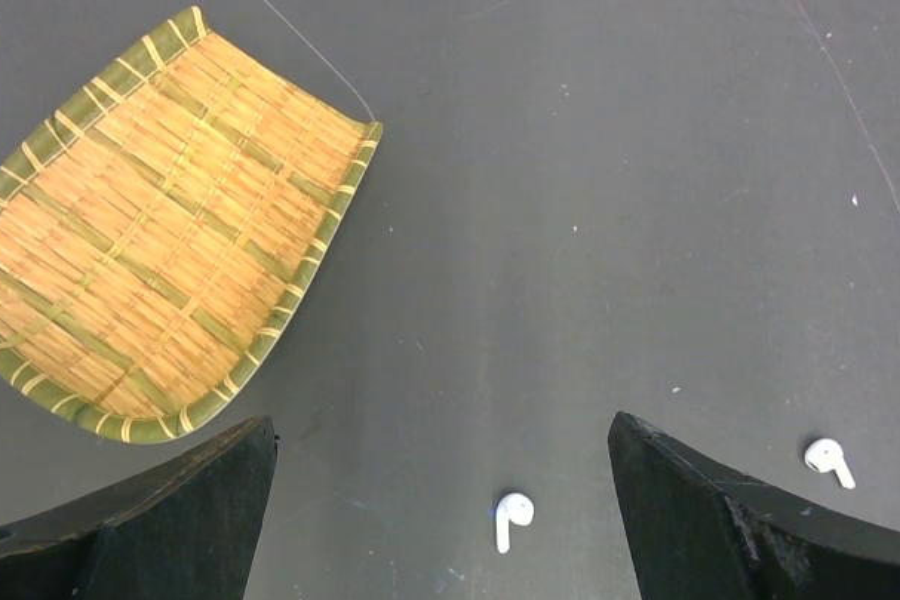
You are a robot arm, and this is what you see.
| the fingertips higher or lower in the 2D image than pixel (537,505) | higher |
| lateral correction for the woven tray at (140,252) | left |
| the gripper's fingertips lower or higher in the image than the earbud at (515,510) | higher |
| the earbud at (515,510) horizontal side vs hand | right |
